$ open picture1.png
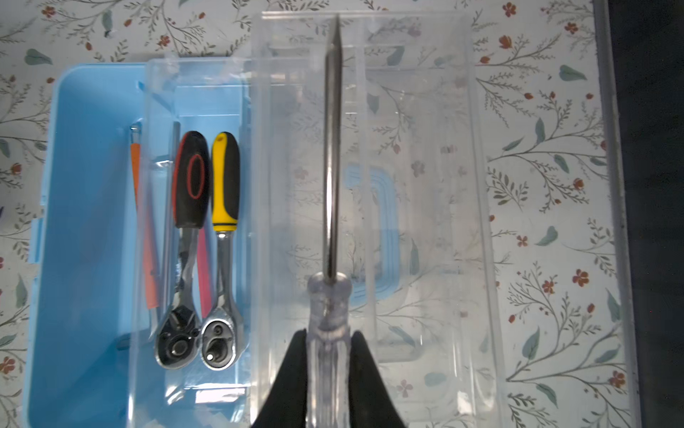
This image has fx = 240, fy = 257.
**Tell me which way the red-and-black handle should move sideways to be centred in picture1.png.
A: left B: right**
B: right

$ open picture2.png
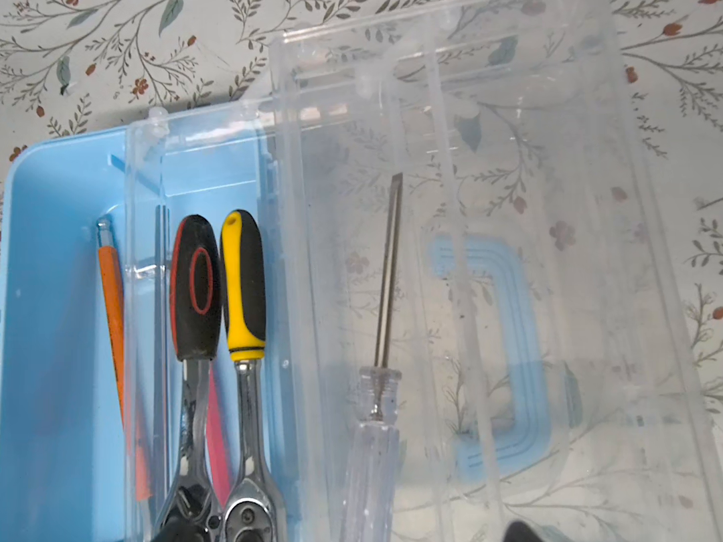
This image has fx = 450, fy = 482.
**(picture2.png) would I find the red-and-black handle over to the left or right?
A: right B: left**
B: left

